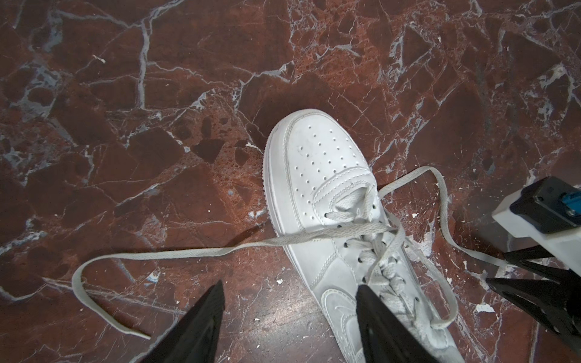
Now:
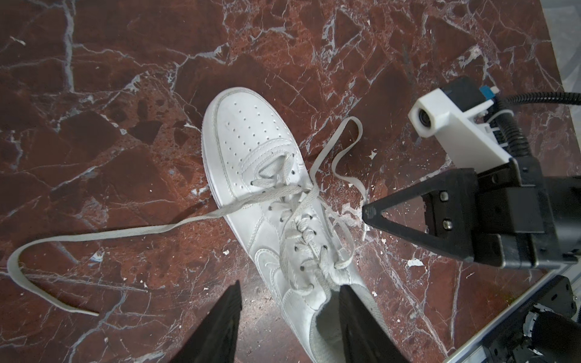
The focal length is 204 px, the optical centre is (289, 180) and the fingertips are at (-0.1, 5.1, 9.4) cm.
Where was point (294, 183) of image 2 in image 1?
[376, 219]
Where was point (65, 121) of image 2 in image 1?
[134, 137]
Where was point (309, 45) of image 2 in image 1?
[375, 63]
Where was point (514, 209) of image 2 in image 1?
out of view
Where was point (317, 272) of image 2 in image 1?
[411, 332]
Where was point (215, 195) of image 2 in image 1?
[277, 221]
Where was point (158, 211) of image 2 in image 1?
[214, 233]
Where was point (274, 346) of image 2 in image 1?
out of view
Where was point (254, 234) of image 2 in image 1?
[323, 271]
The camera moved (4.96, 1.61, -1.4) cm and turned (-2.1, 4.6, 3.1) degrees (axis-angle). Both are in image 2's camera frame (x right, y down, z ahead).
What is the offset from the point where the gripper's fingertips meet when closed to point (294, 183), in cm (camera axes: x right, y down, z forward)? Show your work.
Match in image 1: (376, 219)
Lens distortion: small
Without the rotation = (376, 219) rotated by (2.1, -4.6, -3.1) degrees = (359, 206)
Parallax in x = 359 - 294 = 65 px
Pixels from centre = 359 - 289 = 70 px
Depth = (focal length × move right - pixels from centre × move ahead) / parallax = (204 × 4.96 - 70 × (-1.4)) / 65 = (1011.84 - (-98)) / 65 = 1109.84 / 65 = 17.1 cm
Right of the camera = (x - centre x) × depth / focal length = (294 - 289) × 17.1 / 204 = 0.4 cm
Down from the camera = (y - centre y) × depth / focal length = (183 - 180) × 17.1 / 204 = 0.3 cm
From the fingertips = (right, down, depth) - fingertips = (0.4, 0.3, 17.1) - (-0.1, 5.1, 9.4) = (0.5, -4.8, 7.7) cm
Would closing now pinch that exact spot? no
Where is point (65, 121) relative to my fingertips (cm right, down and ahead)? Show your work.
Match in image 1: (134, 137)
Lens distortion: small
Without the rotation = (134, 137) rotated by (2.1, -4.6, -3.1) degrees = (102, 135)
Parallax in x = 102 - 65 = 37 px
Pixels from centre = 102 - 289 = -187 px
Depth = (focal length × move right - pixels from centre × move ahead) / parallax = (204 × 4.96 - (-187) × (-1.4)) / 37 = (1011.84 - 261.8) / 37 = 750.04 / 37 = 20.3 cm
Right of the camera ≈ -22.4 cm
Down from the camera ≈ -5.5 cm
From the fingertips = (right, down, depth) - fingertips = (-22.4, -5.5, 20.3) - (-0.1, 5.1, 9.4) = (-22.3, -10.6, 10.9) cm
Would closing now pinch that exact spot? no
